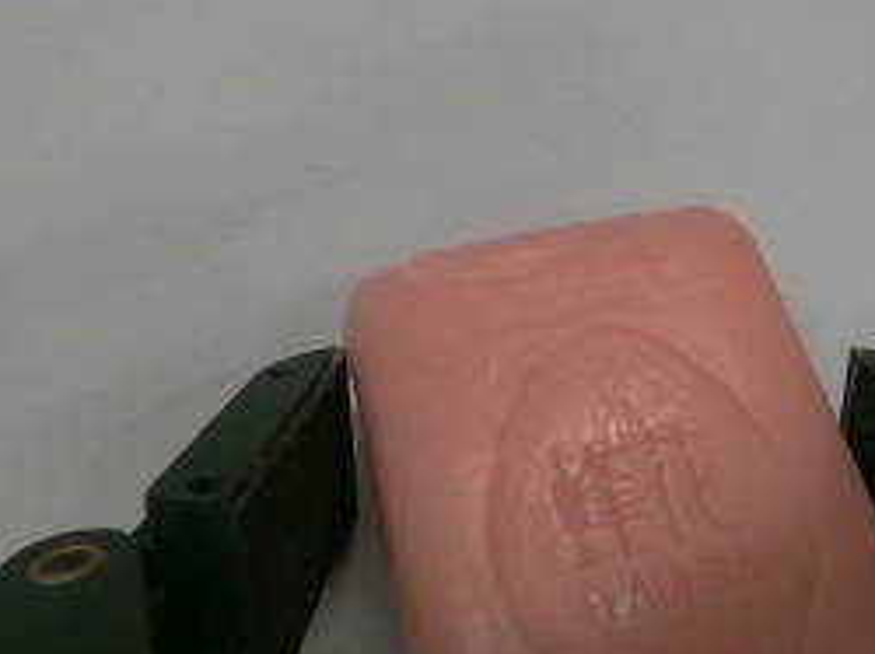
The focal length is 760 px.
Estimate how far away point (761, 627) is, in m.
0.073
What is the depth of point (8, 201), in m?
0.121
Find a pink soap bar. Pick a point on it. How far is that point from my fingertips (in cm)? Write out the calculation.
Where the fingertips would meet: pixel (579, 407), depth ≈ 11.4 cm
Pink soap bar: pixel (659, 617), depth ≈ 7.2 cm
Forward = object depth − fingertip depth = 7.2 − 11.4 = -4.2 cm
Right of the fingertips ≈ 0.4 cm
Down from the fingertips ≈ 1.7 cm
Total distance = √(forward² + right² + down²) = √((-4.2)² + 0.4² + 1.7²) = 4.5 cm
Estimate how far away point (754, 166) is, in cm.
13.2
